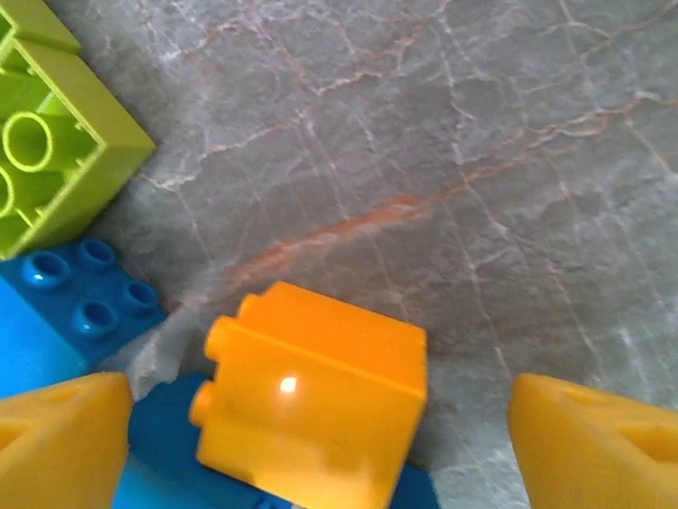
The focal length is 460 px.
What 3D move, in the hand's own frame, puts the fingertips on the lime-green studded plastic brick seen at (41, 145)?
Left 0.066 m, up 0.043 m and forward 0.035 m

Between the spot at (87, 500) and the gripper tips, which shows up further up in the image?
The gripper tips

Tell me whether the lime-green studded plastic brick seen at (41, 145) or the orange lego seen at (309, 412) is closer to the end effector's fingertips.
The orange lego

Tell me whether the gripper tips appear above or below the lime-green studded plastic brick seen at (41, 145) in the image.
Below

